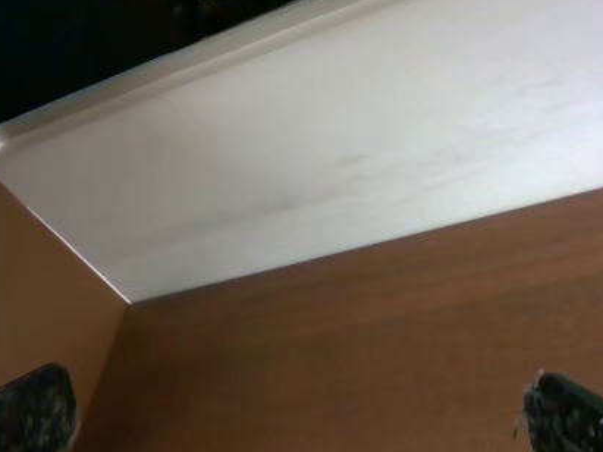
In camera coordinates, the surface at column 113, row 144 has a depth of 69.8 centimetres.
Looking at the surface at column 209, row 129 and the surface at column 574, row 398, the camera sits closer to the surface at column 574, row 398.
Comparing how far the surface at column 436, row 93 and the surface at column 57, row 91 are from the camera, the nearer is the surface at column 436, row 93.
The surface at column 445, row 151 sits 66.9 centimetres from the camera.
